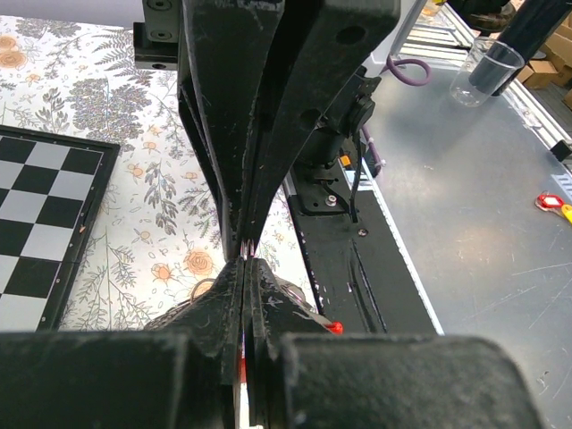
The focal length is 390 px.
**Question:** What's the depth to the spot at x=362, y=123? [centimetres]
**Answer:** About 44 centimeters.

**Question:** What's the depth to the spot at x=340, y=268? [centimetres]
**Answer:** About 43 centimeters.

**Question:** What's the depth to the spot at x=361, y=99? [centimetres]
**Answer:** About 41 centimeters.

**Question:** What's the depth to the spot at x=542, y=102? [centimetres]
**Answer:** About 277 centimeters.

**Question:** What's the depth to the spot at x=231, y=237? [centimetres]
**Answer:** About 16 centimeters.

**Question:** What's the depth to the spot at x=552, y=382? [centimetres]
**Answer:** About 42 centimeters.

